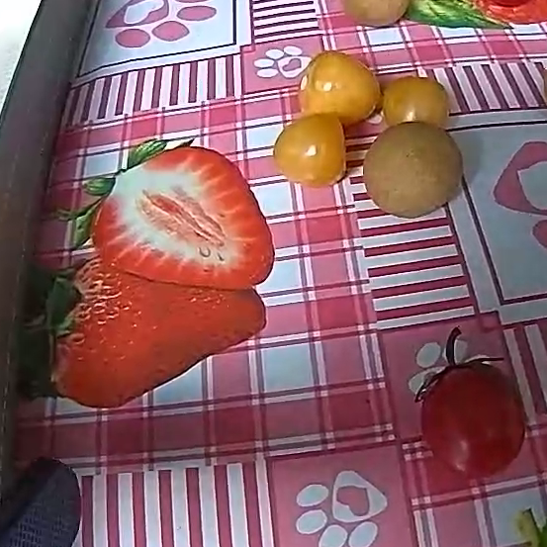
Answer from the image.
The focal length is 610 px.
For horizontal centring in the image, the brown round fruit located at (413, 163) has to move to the left.
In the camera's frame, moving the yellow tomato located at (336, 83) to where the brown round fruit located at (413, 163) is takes 19 mm right, 28 mm down and 19 mm back.
